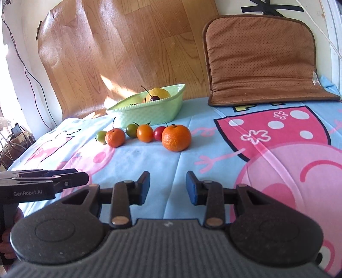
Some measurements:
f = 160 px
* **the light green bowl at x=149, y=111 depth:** 31.7 cm.
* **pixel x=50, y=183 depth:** 12.9 cm.
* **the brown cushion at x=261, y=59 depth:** 36.2 cm.
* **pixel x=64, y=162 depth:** 29.2 cm.
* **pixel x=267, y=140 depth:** 18.7 cm.
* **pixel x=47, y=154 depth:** 36.7 cm.
